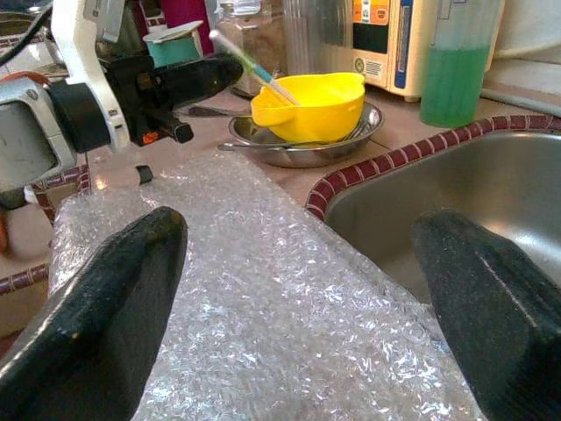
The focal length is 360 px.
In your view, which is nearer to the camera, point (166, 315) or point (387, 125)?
point (166, 315)

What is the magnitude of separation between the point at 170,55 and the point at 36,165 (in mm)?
367

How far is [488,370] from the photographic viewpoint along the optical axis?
69 mm

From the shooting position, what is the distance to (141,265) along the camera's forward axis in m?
0.071

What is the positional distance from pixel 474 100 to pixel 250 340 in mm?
357

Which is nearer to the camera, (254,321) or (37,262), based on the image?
(254,321)

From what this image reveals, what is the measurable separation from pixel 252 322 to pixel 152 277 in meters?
0.103

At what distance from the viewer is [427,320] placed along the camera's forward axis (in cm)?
15.5

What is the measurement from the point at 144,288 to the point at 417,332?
123mm

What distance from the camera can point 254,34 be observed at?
1.571 ft

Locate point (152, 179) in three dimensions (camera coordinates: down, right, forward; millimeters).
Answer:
(-26, -118, 327)

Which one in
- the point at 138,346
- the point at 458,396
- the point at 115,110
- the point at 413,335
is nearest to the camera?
the point at 138,346

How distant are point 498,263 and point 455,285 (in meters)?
0.014

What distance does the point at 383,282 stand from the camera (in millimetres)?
179

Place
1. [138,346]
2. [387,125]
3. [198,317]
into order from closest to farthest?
[138,346] < [198,317] < [387,125]

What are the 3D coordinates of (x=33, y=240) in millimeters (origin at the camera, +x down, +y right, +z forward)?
(46, -335, 480)

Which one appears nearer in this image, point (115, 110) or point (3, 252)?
point (115, 110)

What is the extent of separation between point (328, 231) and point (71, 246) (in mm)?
183

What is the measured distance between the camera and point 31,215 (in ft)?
1.766

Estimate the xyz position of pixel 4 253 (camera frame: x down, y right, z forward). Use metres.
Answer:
(0.061, -0.355, 0.456)

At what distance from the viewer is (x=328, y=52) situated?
0.478 meters

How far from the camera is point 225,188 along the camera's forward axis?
0.286 meters

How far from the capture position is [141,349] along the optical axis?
70 millimetres
